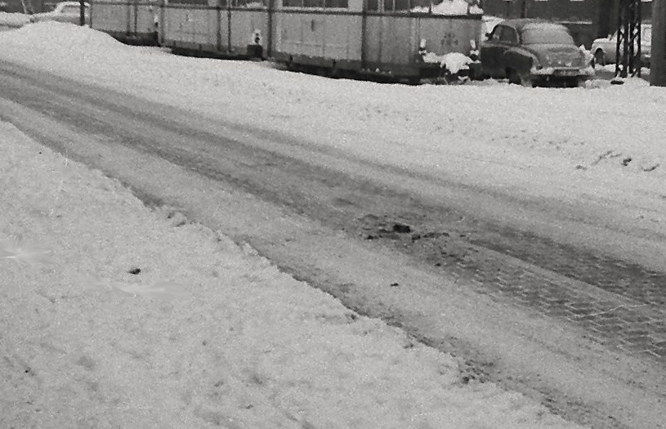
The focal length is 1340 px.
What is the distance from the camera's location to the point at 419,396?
21.5 ft

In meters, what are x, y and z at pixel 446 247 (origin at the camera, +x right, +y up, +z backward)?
(0.91, -0.26, -10.73)

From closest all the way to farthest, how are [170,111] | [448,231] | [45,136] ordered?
[448,231] → [45,136] → [170,111]

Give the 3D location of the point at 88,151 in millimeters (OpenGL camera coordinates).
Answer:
(-3117, 808, -17188)

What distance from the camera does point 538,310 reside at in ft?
27.8

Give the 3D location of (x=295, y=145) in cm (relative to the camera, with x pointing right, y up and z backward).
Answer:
(-51, 94, -1828)

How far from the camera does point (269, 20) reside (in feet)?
127

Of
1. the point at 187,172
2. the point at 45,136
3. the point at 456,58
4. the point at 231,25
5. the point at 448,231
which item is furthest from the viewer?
the point at 231,25

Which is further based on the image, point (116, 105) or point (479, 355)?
point (116, 105)

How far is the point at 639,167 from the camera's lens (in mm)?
15944

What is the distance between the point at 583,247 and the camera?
10.7m

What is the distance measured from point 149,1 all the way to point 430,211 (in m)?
38.1

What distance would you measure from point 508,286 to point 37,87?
20.8 metres

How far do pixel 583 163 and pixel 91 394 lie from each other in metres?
10.9

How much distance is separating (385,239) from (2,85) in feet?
63.7

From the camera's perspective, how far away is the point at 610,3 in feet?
177

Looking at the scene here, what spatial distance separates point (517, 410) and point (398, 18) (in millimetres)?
25799

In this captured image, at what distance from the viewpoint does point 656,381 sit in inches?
270

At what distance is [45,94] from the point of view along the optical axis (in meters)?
26.7

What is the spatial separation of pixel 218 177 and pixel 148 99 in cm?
1169

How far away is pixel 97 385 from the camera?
6.76 m

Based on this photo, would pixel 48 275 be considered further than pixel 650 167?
No

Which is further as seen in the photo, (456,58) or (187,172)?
(456,58)
